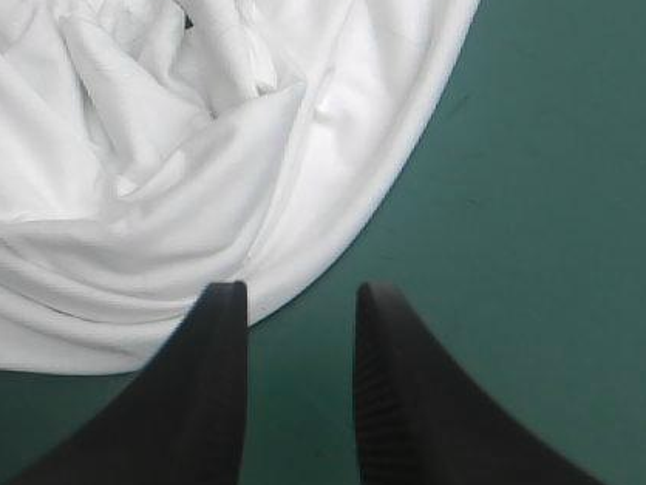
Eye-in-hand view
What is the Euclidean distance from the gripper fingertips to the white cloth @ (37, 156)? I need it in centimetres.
approx 25.4 centimetres
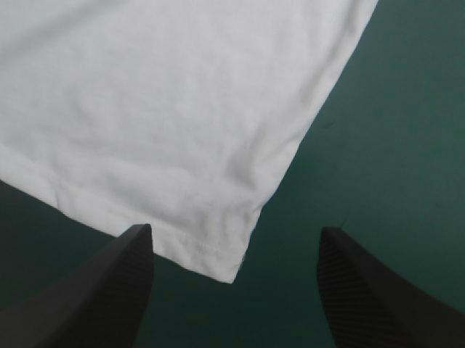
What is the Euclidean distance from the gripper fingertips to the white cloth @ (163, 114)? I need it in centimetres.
approx 13.8 centimetres
